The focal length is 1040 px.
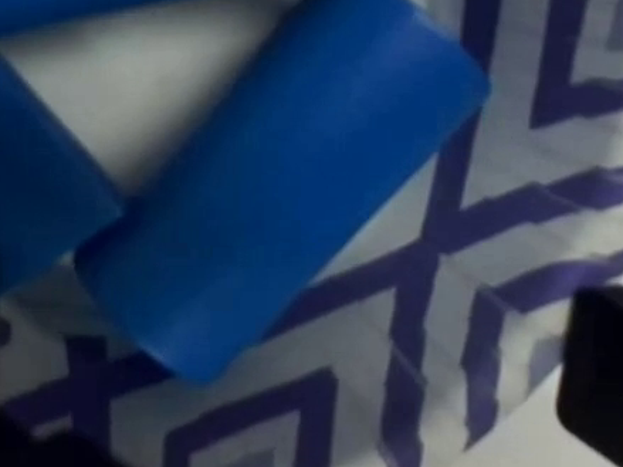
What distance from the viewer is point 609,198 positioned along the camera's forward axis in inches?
6.56

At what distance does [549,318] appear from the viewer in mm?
169

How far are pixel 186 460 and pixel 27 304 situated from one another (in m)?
0.04

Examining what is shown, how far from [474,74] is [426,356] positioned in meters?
0.04

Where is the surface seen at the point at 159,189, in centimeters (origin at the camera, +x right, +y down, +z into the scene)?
(-2.3, -0.7, 16.0)

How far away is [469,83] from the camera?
0.16 meters

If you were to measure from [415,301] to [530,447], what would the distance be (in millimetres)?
45

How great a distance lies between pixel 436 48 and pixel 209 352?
0.06 m

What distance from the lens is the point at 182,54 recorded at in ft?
0.55

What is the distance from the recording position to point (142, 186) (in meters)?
0.17

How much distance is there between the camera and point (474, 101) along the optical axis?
6.47 inches

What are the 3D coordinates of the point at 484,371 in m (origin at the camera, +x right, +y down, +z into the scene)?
(0.025, 0.021, 0.169)

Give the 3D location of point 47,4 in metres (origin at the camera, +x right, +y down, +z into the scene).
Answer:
(-0.036, -0.032, 0.140)

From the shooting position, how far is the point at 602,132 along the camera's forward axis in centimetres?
16.6

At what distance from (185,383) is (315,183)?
0.04 metres

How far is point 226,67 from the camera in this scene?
0.556ft

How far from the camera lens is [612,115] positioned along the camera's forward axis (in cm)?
16.5
